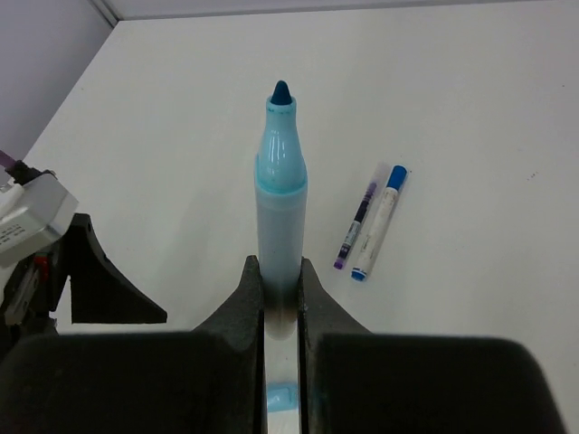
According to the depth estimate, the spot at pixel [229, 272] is 43 centimetres from the camera.
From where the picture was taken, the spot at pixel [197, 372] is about 3 centimetres away.
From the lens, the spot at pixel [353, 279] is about 38 centimetres away.
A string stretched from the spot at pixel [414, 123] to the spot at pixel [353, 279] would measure 22 centimetres.
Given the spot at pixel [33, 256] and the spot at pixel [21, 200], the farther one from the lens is the spot at pixel [33, 256].
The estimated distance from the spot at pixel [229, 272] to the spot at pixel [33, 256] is 23 centimetres.
